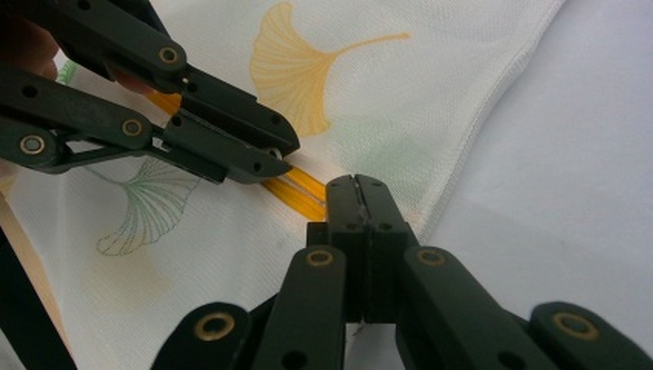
From the surface at x=473, y=54, how far is the surface at x=371, y=275? [inches] Just the number. 3.3
What is the direct line distance between the surface at x=575, y=158 and the surface at x=402, y=68? [inches] Just the number. 2.3
So how far away from us is the surface at x=257, y=20 in this picture? [inches] Just the number. 6.0
Figure out whether the surface at x=575, y=158 or the surface at x=402, y=68 is nearer the camera. surface at x=575, y=158
What's the z-distance of the surface at x=410, y=215 from the camera? [inches] Just the number. 3.7
the surface at x=371, y=275 vs the surface at x=473, y=54, which is further away surface at x=473, y=54
So how far away from us is the surface at x=616, y=37 in this picture? [inches] Just the number. 3.8
